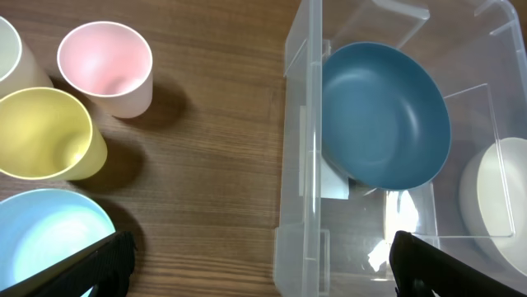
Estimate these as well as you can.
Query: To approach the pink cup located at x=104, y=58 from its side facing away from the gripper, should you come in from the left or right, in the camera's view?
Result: left
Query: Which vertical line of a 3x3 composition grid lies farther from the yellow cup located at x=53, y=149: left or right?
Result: right
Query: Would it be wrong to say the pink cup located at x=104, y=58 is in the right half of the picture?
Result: yes
